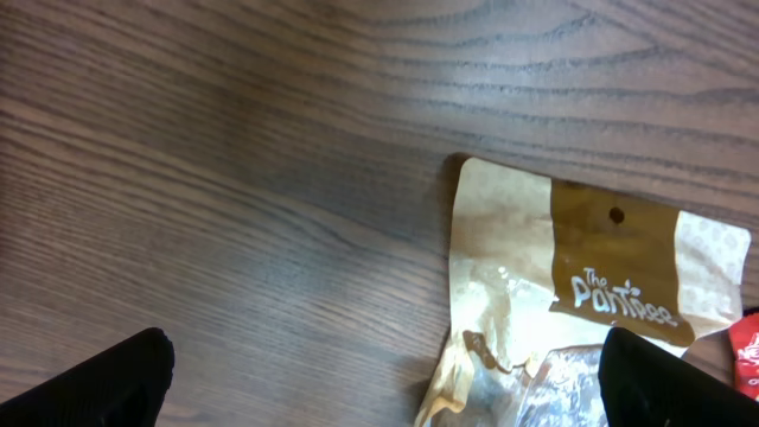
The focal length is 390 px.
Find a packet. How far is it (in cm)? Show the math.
Position in the image: (581, 260)
Endpoints: (450, 293), (699, 337)
Apparent size = sqrt((699 - 450)^2 + (337 - 293)^2) = 253 px
Real size ≈ 10.8 cm
Depth = focal length * real size / apparent size = 390 * 10.8 / 253 = 16.6 cm
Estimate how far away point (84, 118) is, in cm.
17.9
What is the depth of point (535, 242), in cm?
16.1
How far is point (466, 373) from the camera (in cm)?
21.3
